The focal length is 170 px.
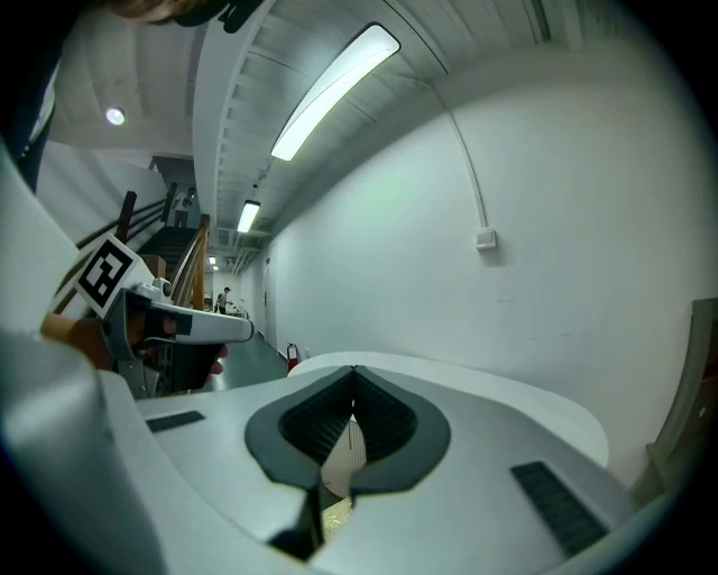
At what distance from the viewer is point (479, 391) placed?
48.3cm

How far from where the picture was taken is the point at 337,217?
148.9 centimetres

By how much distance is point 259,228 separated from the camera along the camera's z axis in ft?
10.478

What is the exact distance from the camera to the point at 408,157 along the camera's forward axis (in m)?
0.921

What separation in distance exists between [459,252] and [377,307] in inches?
23.83

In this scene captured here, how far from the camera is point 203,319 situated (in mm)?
115

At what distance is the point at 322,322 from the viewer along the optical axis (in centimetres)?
164.2

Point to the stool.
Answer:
(338, 518)

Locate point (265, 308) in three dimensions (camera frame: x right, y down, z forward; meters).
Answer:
(-2.180, 0.580, 3.601)

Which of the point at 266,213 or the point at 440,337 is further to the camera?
the point at 266,213

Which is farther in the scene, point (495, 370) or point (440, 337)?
point (440, 337)

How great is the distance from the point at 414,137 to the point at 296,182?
1775 mm

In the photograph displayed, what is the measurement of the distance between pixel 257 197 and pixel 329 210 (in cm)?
161.9

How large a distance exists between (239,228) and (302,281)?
1.814 metres

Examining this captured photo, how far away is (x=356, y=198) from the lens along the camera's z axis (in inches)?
50.92

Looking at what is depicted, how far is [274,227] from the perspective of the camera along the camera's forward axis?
10.250 ft

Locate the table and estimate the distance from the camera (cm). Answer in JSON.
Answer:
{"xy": [494, 388], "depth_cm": 48.0}

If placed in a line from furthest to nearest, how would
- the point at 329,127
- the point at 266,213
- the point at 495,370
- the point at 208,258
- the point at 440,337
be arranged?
the point at 208,258, the point at 266,213, the point at 329,127, the point at 440,337, the point at 495,370

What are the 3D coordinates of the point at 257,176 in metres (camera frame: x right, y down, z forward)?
(-1.340, -1.397, 1.810)
